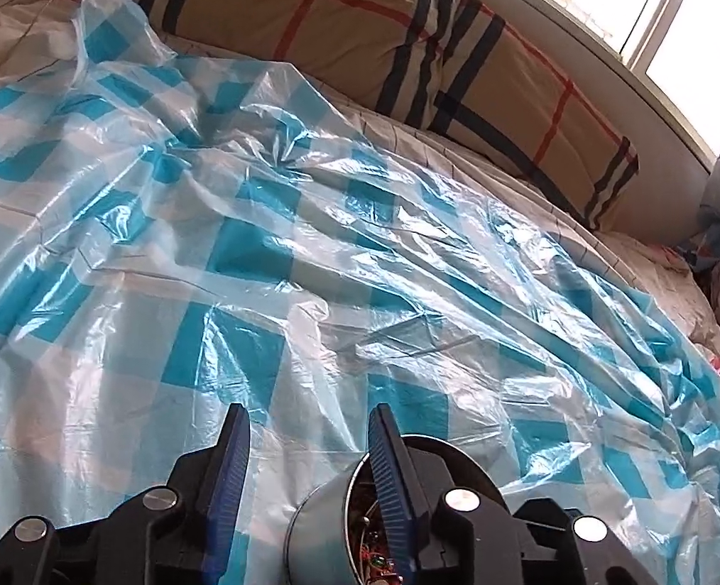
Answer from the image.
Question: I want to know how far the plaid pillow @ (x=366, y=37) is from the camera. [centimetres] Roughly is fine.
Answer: 70 cm

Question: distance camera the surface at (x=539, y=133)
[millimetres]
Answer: 839 mm

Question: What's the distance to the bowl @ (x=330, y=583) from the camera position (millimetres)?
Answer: 133 mm

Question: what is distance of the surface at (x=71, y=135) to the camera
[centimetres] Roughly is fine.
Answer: 27 cm

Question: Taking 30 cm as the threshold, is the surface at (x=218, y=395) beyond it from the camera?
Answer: no

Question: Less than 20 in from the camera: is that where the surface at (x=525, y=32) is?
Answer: no

